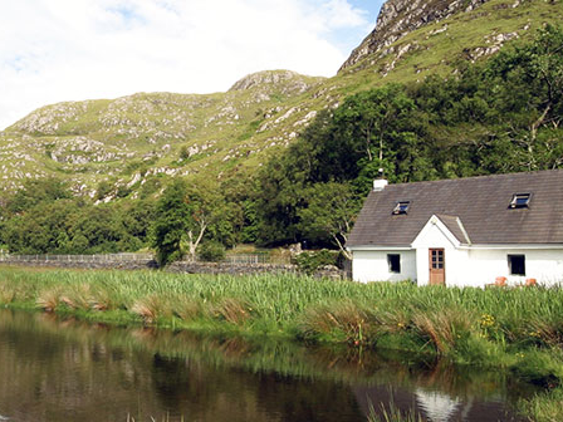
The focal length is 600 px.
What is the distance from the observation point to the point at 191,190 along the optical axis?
64.0 m

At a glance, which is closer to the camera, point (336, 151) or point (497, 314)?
point (497, 314)

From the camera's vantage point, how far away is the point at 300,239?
66.2 meters

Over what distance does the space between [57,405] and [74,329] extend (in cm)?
1151

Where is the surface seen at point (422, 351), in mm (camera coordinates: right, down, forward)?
(3882, 4018, 18392)

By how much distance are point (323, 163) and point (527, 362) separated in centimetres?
5329

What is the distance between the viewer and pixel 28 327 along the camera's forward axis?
23.9 meters

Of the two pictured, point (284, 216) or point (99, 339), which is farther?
point (284, 216)

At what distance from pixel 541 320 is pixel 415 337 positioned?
335 centimetres

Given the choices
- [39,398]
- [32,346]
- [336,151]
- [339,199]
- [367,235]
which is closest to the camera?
[39,398]

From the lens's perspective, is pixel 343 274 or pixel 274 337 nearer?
pixel 274 337

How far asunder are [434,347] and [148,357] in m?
8.33

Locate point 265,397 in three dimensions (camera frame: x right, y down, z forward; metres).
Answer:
(-0.42, 4.25, 13.89)

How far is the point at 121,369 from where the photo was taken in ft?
53.6

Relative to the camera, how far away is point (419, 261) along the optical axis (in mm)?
32902

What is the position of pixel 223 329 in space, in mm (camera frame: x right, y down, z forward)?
(-2234, 4398, 22293)

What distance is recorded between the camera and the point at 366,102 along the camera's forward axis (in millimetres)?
60192

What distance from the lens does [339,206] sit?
2045 inches

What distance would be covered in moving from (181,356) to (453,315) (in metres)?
7.93

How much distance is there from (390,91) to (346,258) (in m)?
22.8

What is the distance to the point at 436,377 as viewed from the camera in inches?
632

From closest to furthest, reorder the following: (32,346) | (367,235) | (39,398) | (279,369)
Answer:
1. (39,398)
2. (279,369)
3. (32,346)
4. (367,235)

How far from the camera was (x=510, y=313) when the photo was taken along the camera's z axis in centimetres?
1788
